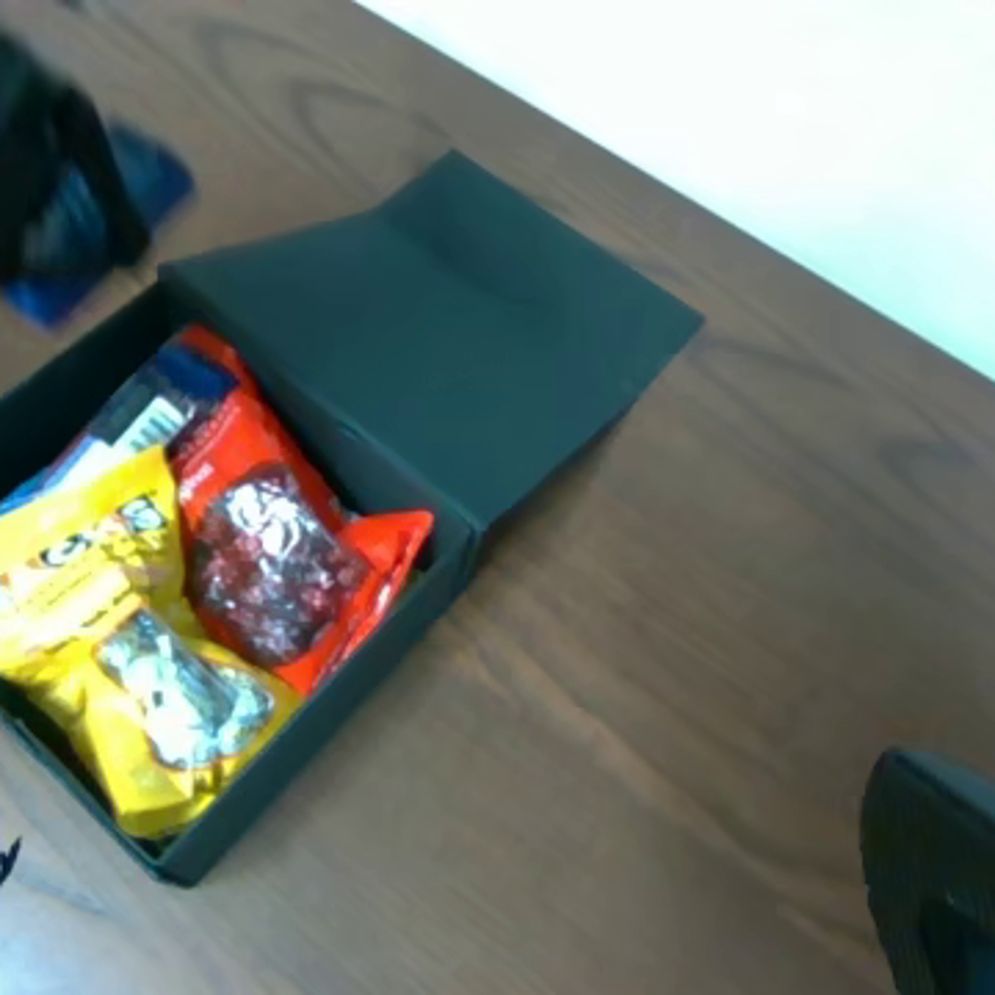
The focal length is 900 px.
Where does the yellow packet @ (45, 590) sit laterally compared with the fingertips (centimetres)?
left 14.3

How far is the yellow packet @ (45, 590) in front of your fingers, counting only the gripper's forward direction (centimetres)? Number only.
22.3

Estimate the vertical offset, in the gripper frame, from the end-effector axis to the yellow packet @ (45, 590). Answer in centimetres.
down 10.5

